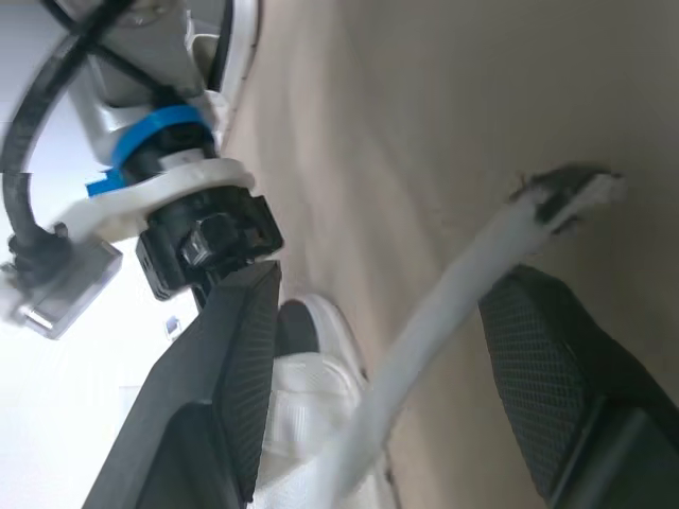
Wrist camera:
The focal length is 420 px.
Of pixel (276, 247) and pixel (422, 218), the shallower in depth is pixel (422, 218).
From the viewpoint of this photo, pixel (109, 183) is 19.4 centimetres away.
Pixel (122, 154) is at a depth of 18.7 centimetres.
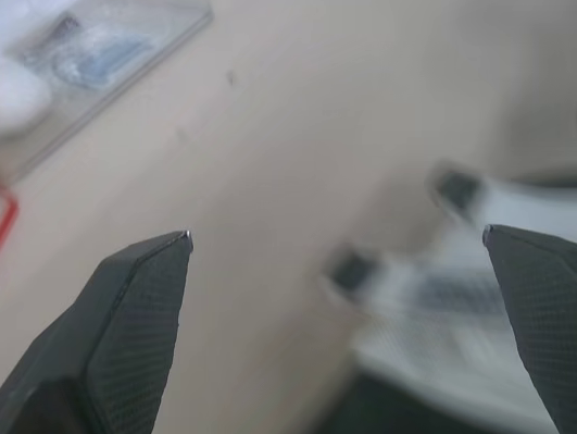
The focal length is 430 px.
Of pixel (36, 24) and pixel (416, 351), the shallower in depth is pixel (416, 351).
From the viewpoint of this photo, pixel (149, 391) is 7.4 centimetres away.
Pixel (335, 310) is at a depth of 18.6 centimetres.
